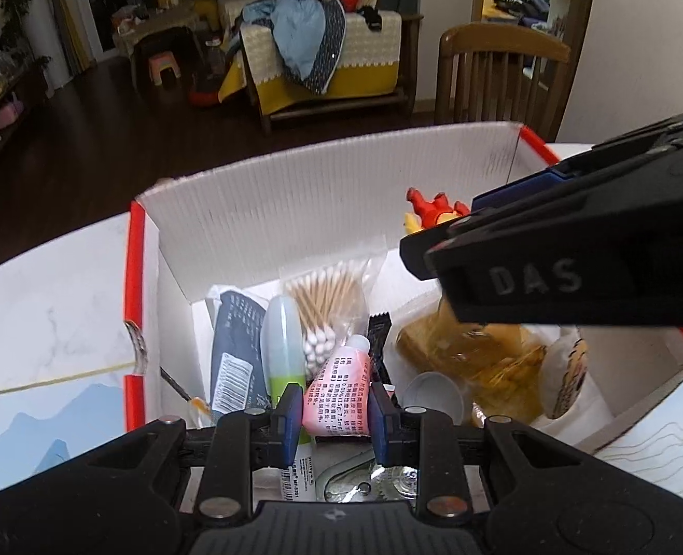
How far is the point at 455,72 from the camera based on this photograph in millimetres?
881

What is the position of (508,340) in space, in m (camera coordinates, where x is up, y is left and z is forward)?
(-0.032, -0.089, 0.191)

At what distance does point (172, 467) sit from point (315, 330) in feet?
0.45

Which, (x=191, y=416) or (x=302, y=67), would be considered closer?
(x=191, y=416)

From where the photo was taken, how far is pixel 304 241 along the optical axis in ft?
0.92

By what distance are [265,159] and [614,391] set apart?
279mm

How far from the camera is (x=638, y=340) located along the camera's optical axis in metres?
0.19

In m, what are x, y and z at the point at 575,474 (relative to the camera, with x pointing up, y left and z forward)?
(-0.038, -0.047, 0.060)

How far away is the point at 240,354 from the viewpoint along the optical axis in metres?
0.19

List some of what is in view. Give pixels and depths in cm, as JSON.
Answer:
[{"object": "white cardboard box", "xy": [287, 188], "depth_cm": 24.3}, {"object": "red dragon toy", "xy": [434, 206], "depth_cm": 16.2}, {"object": "white cup", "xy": [434, 396], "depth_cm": 21.3}, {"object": "dark blue packet", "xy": [235, 349], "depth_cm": 19.3}, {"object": "yellow wrapped pack", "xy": [484, 354], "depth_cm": 19.7}, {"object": "pink tube", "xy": [338, 385], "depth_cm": 14.6}]

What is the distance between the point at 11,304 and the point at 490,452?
0.44 metres

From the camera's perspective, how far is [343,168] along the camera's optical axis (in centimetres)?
24.6

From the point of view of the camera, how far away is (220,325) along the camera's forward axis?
19.9cm

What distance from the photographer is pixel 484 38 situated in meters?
0.77

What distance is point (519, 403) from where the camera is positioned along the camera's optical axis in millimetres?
197

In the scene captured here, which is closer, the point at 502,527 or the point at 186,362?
the point at 502,527

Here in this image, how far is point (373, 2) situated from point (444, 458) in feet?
6.14

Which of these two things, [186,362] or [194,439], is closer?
[194,439]
